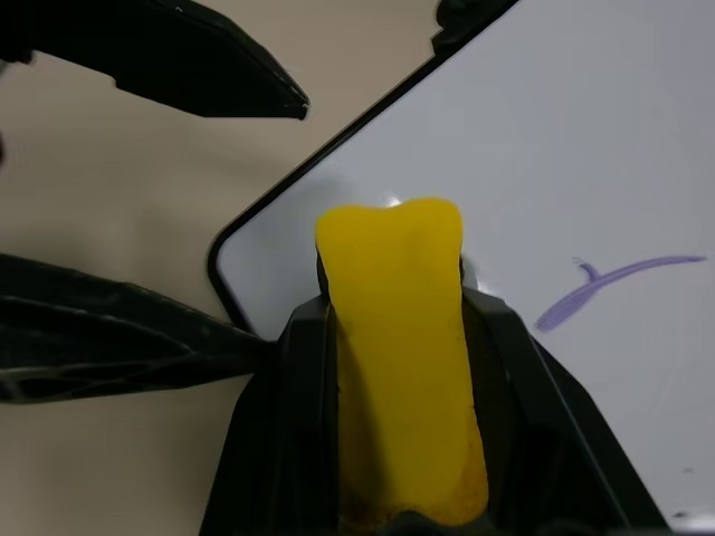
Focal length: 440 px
In the real scene, the surface at (539, 239) and the surface at (603, 373) are separated by 0.038 meters, point to point.
Of the surface at (285, 116) and the surface at (175, 39), the one in front from the camera's view is the surface at (175, 39).
When the surface at (353, 481) and the surface at (619, 289) are compared by distance to the camera, the closer is the surface at (353, 481).
A straight line from the surface at (619, 289) to the surface at (285, 116) would be 0.101 meters long.
Measured from the camera, the surface at (539, 239) is 0.122 meters away.
